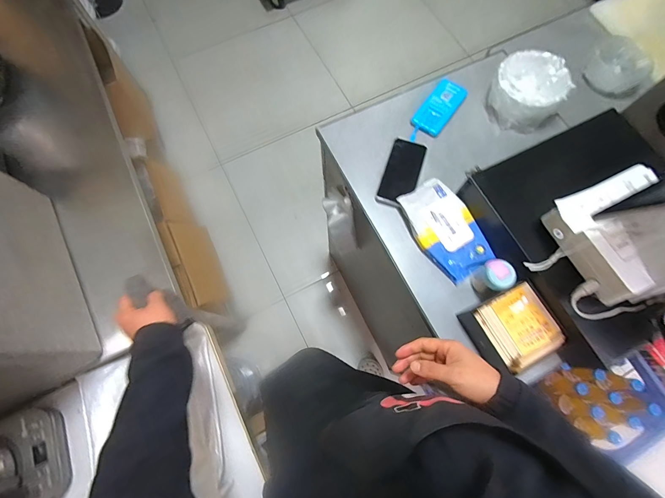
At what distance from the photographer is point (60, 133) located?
0.864 m

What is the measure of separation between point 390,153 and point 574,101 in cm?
59.1

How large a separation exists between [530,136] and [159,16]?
1933mm

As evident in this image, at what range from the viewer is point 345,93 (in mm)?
1718

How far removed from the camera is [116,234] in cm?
79.6

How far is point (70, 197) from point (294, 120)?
45.49 inches

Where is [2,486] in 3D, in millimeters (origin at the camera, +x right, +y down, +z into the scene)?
(-592, 427, 572)

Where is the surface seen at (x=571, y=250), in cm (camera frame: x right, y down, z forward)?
(36.6, 0.3, 48.8)

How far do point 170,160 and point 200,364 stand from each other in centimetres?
116.1

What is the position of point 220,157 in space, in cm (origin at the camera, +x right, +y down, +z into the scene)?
(-55.0, -45.2, 156.9)

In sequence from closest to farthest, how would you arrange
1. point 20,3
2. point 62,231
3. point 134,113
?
point 62,231
point 20,3
point 134,113

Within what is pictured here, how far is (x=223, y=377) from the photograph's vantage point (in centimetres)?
71.4

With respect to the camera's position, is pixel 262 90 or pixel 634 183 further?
pixel 262 90

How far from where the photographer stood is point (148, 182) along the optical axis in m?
1.081

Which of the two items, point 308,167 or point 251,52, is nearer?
point 308,167

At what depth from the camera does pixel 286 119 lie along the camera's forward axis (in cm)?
170.3

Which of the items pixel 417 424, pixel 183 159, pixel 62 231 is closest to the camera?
pixel 417 424

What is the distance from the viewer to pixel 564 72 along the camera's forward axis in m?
0.626

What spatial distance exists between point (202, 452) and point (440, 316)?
533 millimetres

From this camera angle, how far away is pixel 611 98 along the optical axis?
2.595 ft

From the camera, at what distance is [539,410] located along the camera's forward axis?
15.06 inches

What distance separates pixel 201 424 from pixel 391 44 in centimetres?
176.6
